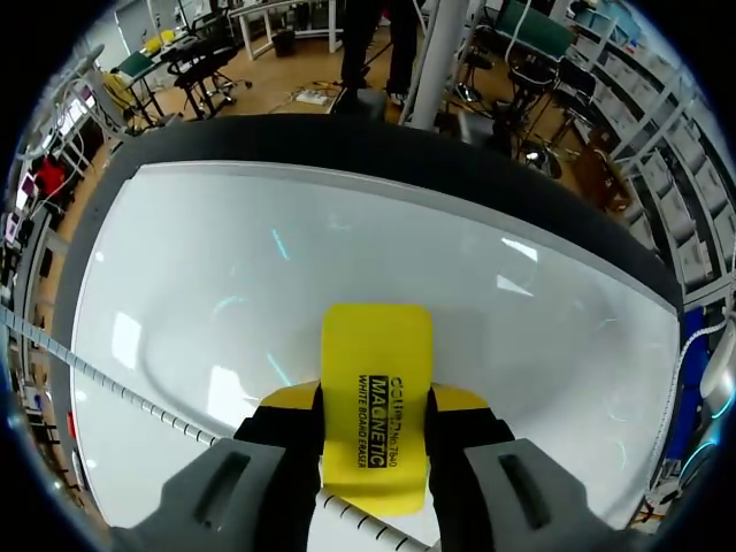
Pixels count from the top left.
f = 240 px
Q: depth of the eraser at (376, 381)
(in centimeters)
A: about 9.2 cm
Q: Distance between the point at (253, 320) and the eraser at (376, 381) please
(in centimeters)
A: about 8.2 cm
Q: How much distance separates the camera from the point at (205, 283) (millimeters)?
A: about 132 mm
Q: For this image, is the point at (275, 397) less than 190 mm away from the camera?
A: yes
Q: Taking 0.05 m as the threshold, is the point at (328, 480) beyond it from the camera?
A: yes
